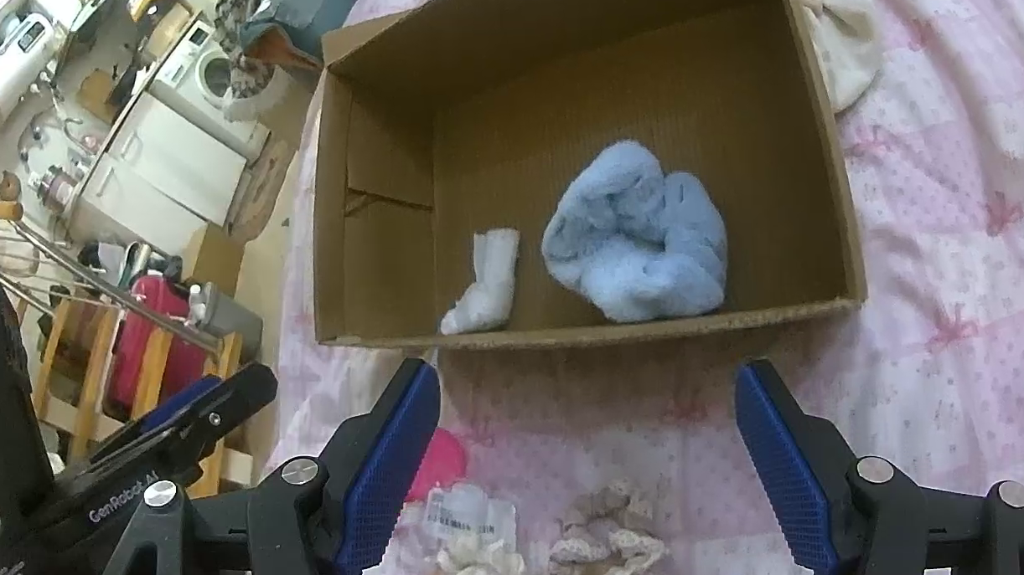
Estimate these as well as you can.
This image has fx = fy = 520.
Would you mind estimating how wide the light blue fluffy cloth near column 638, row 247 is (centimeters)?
Around 8.8 cm.

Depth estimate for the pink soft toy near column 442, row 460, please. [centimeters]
Around 27.1 cm.

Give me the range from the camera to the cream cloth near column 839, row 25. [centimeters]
Around 28.0 cm.

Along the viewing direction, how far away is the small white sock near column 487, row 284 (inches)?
Around 12.4 in.

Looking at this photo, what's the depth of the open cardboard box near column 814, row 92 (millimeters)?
Around 158 mm.

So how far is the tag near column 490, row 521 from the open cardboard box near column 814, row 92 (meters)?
Around 0.256 m.

